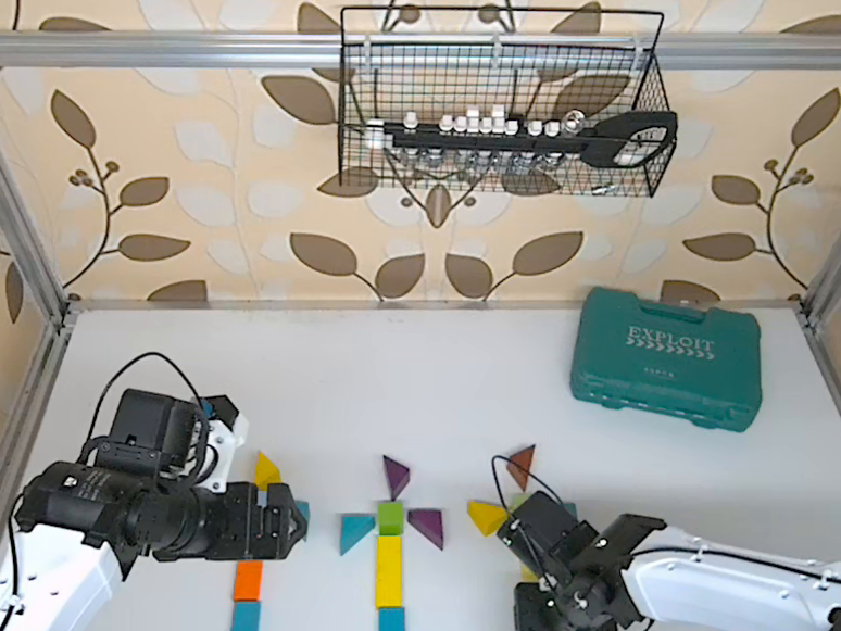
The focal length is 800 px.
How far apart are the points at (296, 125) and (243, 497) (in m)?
0.545
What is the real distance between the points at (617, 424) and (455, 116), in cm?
49.0
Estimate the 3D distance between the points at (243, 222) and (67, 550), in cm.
71.9
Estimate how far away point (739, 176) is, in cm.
109.1
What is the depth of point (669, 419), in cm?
107.1
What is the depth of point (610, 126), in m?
0.818
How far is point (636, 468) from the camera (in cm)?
105.7
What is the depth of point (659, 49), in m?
0.908
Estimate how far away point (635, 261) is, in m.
1.196
